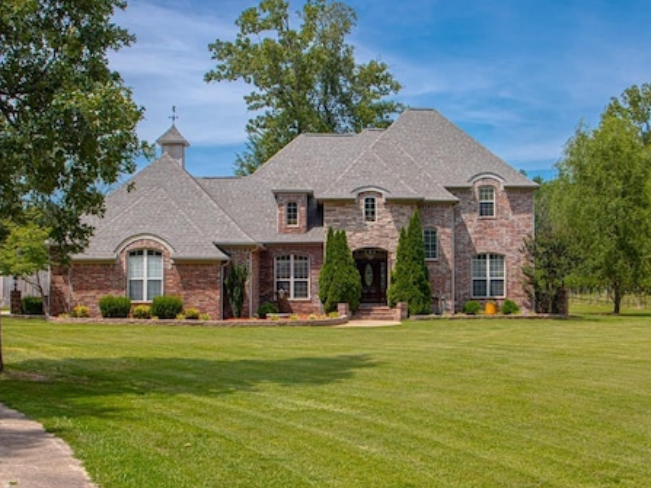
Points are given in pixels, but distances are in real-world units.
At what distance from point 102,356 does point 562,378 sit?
31.2ft

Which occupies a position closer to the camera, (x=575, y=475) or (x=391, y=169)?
(x=575, y=475)

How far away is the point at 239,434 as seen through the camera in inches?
345

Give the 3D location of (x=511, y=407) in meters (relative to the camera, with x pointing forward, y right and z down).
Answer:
(10.49, 2.45, 2.14)

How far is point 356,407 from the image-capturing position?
10.5 meters

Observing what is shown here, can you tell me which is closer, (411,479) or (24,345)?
(411,479)

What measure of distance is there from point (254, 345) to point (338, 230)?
12.4m

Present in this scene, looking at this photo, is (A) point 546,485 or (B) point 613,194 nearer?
(A) point 546,485

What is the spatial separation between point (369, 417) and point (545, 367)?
6110 millimetres

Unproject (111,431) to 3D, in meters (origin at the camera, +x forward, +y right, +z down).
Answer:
(8.75, -2.33, 2.04)

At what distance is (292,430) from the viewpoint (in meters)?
9.02

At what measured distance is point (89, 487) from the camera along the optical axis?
6.58 m

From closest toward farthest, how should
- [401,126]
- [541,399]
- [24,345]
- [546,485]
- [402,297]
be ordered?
[546,485] → [541,399] → [24,345] → [402,297] → [401,126]

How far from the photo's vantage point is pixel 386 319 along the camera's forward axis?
30954 mm

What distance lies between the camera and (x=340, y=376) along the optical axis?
13.8 m

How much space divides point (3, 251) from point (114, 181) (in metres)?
21.3

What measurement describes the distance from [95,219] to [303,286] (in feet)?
28.6

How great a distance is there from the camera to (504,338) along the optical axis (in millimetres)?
21876

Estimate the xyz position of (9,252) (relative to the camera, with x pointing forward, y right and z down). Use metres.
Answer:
(31.91, -12.47, 0.35)

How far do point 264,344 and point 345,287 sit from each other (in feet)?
35.8

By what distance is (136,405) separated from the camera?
1062 cm

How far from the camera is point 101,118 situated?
11957 millimetres

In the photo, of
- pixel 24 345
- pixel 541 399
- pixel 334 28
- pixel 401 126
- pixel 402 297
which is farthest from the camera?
pixel 334 28
